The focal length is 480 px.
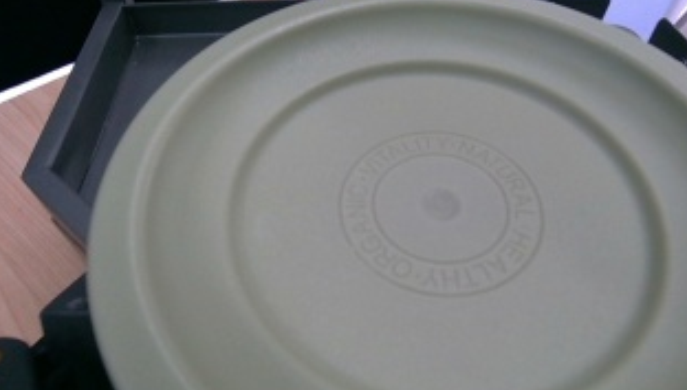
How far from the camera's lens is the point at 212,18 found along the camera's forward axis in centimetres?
26.4

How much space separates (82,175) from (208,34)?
4.37 inches

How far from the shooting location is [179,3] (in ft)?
0.844

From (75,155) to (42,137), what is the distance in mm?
13

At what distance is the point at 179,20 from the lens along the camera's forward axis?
26.3 centimetres

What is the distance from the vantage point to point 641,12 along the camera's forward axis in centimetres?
148.4

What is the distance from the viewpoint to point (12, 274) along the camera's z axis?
31.4 cm

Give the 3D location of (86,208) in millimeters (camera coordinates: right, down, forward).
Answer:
(-86, 5, 165)

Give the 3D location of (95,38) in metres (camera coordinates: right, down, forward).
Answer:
(-0.117, -0.074, 0.233)

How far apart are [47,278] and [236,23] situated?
7.90 inches

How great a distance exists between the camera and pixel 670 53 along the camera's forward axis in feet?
0.815

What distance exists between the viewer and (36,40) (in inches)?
42.56

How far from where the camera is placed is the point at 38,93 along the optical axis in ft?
1.427

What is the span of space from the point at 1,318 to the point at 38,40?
3.285ft

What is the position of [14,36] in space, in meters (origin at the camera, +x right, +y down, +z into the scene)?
(-0.694, -0.335, 1.051)

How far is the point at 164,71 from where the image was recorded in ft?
0.812
